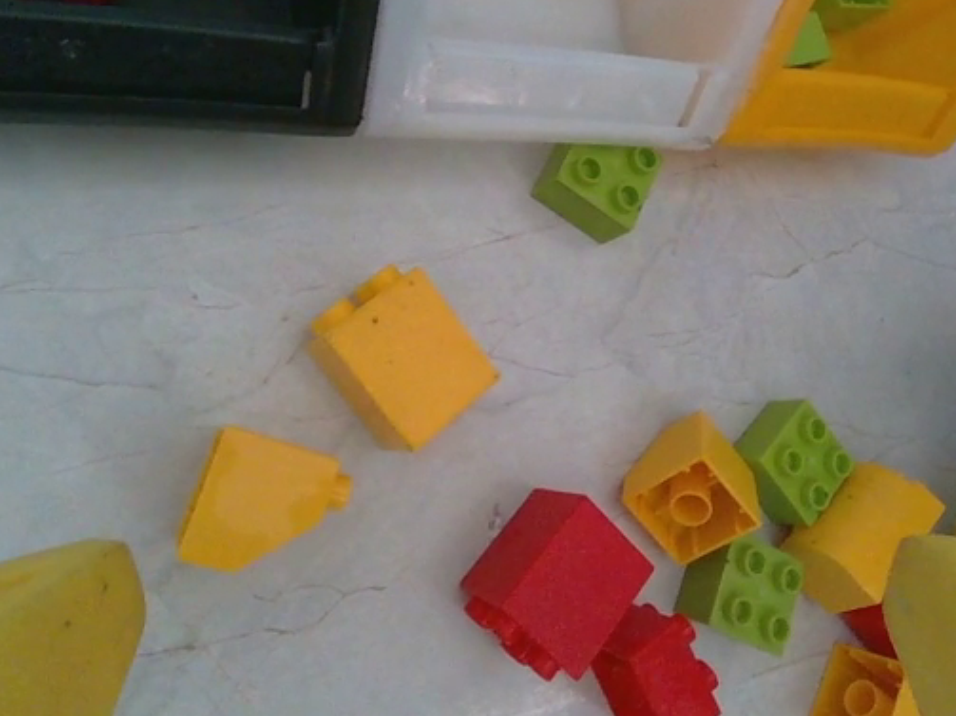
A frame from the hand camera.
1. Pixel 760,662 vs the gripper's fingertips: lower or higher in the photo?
lower
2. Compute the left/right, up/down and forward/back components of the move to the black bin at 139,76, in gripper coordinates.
3.4 in to the left, 1.7 in up, 4.4 in forward
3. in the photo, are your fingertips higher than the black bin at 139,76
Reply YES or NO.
NO
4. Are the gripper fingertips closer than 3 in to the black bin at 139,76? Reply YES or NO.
NO
